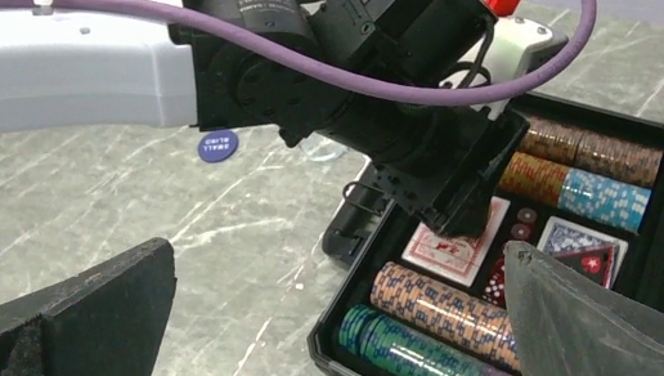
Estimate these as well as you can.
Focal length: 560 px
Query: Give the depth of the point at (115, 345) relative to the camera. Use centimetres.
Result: It's about 11.6 centimetres away.
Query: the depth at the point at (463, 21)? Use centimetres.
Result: Somewhere near 28.9 centimetres.
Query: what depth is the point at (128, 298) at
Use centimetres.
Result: The camera is 12.2 centimetres from the point at (128, 298).
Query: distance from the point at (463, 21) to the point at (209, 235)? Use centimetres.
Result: Roughly 37.9 centimetres.
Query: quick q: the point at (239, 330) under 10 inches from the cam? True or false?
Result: False
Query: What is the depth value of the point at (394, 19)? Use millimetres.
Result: Approximately 285 millimetres.
